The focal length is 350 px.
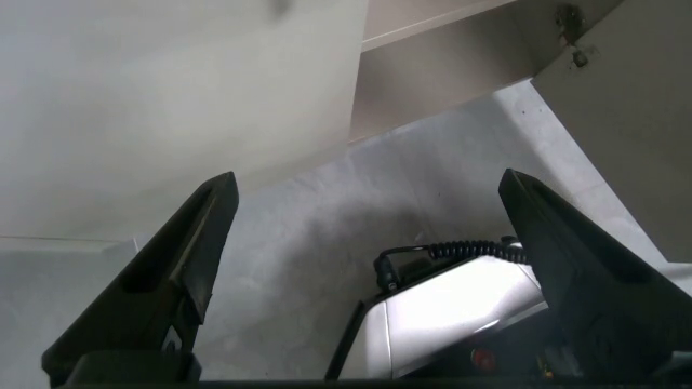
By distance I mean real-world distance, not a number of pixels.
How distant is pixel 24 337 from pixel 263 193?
0.406 metres

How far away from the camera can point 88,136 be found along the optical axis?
237mm

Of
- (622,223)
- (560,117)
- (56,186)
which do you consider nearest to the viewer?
(56,186)

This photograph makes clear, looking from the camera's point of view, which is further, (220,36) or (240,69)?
(240,69)

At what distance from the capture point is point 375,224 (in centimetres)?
71.6

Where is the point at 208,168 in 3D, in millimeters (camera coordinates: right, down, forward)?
(-149, -33, 384)

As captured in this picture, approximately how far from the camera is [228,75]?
23.9cm

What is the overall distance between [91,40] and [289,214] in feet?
1.807

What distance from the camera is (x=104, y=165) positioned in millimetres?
283

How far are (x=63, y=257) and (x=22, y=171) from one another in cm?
31.1

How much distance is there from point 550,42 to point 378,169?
368mm

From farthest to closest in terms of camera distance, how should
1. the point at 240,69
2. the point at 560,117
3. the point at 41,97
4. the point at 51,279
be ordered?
the point at 560,117, the point at 51,279, the point at 240,69, the point at 41,97

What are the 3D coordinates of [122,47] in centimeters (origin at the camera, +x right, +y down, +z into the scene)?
(-11.3, -7.7, 17.8)

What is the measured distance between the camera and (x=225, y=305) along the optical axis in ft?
2.218

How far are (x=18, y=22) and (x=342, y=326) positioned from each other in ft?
2.115

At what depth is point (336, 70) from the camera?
29.9 centimetres

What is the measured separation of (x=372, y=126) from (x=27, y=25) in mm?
507

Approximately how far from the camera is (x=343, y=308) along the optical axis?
69.3 cm

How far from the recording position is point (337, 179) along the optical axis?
723 millimetres

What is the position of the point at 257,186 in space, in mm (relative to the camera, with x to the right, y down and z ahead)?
(-135, -19, 549)

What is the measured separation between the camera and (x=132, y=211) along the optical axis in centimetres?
41.2

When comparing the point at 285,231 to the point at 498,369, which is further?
the point at 285,231
